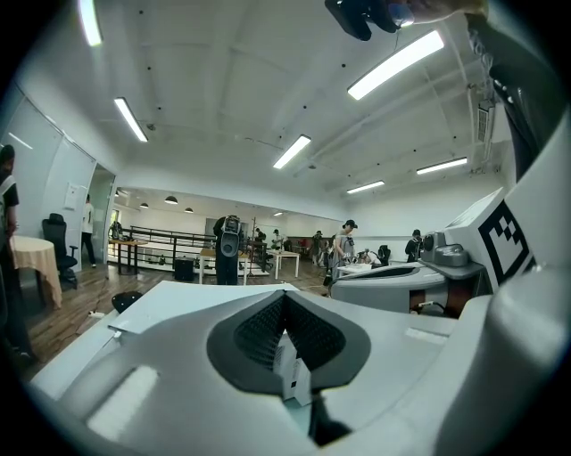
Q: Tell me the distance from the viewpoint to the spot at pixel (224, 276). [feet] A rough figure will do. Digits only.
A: 7
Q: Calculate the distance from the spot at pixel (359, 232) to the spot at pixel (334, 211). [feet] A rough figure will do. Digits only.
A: 4
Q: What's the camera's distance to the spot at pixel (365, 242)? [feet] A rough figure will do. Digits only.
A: 16
